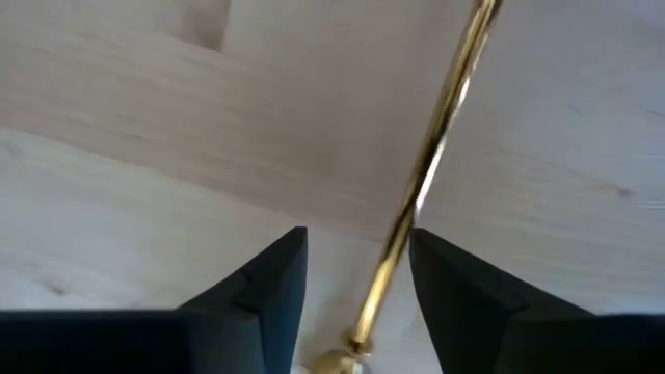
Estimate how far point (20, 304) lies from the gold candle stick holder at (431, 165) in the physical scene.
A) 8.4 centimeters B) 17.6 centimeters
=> B
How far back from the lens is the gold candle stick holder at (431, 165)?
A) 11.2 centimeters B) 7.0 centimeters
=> A
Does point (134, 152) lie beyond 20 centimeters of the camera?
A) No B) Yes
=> A
